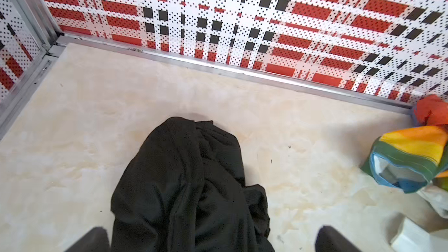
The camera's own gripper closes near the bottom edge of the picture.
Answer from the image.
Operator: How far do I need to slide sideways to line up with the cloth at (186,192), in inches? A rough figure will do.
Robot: left by 1 inch
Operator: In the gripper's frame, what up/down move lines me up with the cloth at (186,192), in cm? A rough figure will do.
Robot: down by 10 centimeters
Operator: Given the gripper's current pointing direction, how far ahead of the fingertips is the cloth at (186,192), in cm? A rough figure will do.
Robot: 13 centimeters
